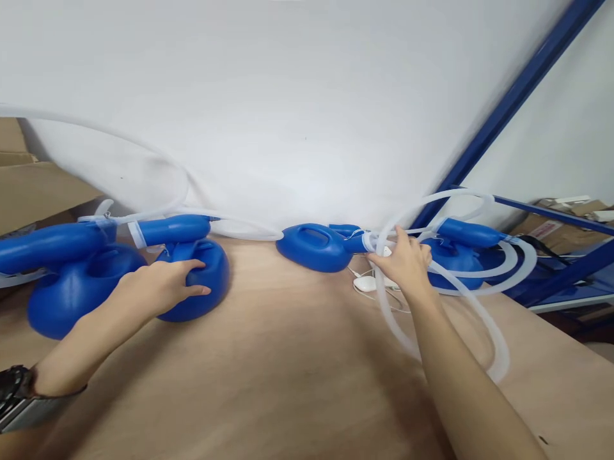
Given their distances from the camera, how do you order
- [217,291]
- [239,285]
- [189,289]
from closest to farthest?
[189,289], [217,291], [239,285]

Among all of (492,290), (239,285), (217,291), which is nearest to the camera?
(217,291)

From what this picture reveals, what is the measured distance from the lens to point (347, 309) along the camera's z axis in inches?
16.26

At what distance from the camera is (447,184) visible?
66.9 cm

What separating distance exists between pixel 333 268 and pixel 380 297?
0.144m

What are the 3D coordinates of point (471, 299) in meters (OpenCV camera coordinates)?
(0.339, 0.192, 0.453)

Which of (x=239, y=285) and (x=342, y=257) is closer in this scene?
(x=239, y=285)

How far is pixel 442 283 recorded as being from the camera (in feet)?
1.545

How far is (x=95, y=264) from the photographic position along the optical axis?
0.921ft

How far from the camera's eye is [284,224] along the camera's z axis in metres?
0.681

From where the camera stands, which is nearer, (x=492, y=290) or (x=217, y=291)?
(x=217, y=291)

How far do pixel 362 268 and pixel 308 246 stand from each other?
16.0 centimetres

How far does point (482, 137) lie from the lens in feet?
1.891

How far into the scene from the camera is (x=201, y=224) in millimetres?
358

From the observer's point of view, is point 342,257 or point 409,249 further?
point 342,257

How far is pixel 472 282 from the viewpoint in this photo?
47.3cm

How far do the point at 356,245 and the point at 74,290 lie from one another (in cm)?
50.5

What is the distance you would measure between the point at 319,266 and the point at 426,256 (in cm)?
22.6

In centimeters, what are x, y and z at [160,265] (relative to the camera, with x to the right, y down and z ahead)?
(-19.8, 6.4, 24.8)

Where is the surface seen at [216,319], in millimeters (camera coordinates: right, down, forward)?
(-161, 210, 338)

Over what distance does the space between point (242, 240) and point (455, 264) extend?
1.830 feet

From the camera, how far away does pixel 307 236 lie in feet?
1.624

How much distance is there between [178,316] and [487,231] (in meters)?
0.667
